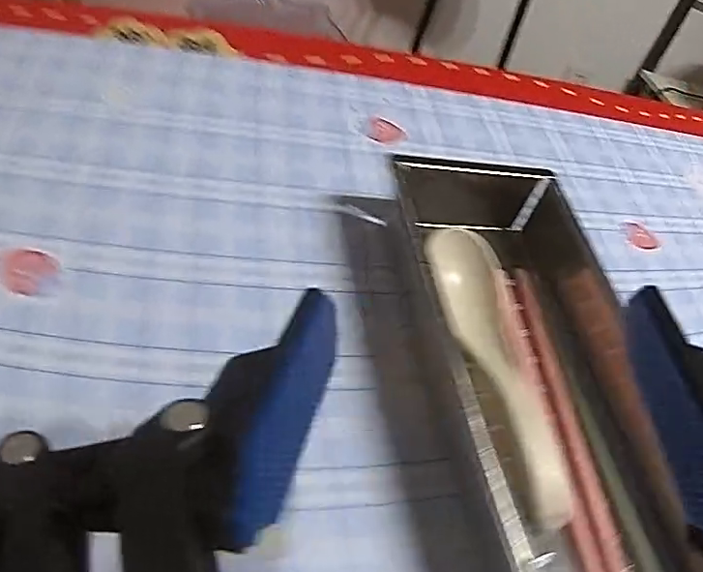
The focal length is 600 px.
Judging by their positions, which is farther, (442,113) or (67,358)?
(442,113)

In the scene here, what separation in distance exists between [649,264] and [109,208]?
0.31 m

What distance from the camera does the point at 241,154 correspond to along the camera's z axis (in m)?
0.32

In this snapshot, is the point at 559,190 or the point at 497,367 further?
the point at 559,190

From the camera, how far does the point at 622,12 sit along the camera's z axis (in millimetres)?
1197

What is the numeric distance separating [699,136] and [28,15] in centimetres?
57.6

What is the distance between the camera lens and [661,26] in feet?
4.06

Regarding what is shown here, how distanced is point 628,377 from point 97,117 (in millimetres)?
300

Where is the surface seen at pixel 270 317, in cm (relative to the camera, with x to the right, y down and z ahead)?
(-3.5, 1.4, 25.8)

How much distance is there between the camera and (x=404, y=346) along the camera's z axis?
265 millimetres

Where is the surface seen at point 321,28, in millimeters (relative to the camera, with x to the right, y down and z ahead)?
(-73, -506, 1115)

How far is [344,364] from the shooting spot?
25.3cm

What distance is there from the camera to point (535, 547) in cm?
21.5

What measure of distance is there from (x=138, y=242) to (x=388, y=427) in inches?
5.32

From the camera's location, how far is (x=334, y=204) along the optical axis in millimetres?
310

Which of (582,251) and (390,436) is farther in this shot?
(582,251)

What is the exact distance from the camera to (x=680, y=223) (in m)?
0.38
